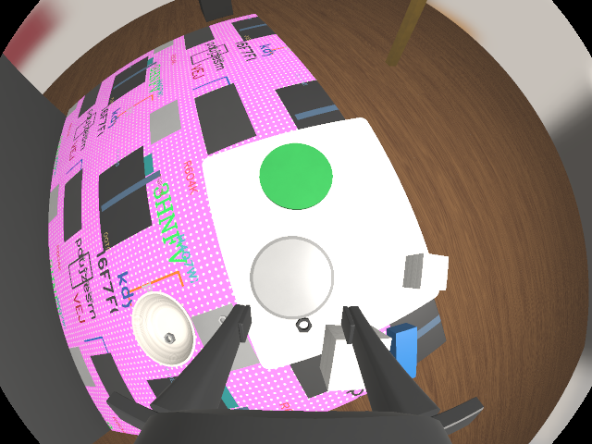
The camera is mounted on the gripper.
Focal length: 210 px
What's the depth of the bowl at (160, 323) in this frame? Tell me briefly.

Depth: 209 mm.

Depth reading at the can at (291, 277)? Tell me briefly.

Looks like 199 mm.

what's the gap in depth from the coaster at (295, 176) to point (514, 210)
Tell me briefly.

Approximately 708 mm.

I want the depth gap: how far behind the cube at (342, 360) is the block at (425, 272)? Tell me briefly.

Roughly 36 mm farther from the camera.

